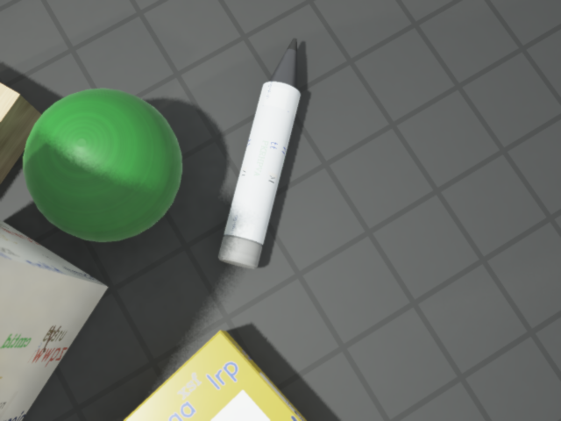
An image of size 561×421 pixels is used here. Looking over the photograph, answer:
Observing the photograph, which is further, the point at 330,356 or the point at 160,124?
the point at 330,356

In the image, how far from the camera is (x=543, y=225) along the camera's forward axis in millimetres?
304

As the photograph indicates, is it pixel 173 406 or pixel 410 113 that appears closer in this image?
pixel 173 406

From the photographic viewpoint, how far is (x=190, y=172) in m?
0.309

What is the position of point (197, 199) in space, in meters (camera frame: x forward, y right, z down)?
(0.307, -0.040, -0.005)

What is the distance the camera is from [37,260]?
9.07 inches

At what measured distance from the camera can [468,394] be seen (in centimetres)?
28.9

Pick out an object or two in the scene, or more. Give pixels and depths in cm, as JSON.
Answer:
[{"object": "marker", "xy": [262, 165], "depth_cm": 29.1}]

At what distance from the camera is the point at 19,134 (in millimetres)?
300

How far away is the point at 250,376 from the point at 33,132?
0.135 m

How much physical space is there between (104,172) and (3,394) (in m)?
0.096

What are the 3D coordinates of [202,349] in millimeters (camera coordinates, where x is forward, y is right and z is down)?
(266, -33, 59)

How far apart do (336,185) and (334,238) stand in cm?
2.6

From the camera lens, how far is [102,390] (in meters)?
0.289

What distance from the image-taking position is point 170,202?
273 mm

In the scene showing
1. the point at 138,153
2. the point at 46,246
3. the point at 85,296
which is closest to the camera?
the point at 138,153

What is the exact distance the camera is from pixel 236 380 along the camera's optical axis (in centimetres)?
26.3

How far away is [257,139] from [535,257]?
14.4cm
